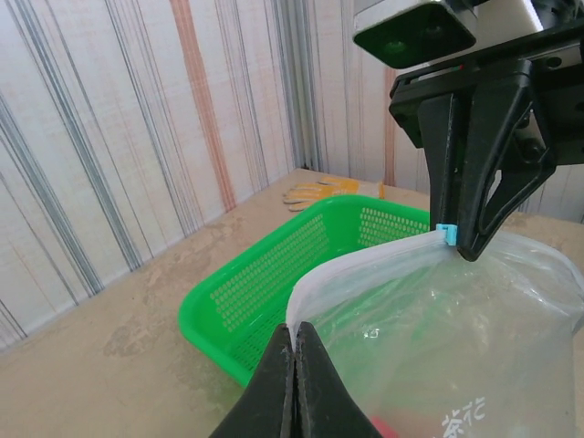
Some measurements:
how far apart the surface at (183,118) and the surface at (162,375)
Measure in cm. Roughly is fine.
49 cm
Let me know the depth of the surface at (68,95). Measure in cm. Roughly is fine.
57 cm
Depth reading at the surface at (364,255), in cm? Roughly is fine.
12 cm
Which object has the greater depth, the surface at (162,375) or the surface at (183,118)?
the surface at (183,118)
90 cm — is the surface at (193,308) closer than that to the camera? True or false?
true
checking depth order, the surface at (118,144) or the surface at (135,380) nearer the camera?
the surface at (135,380)
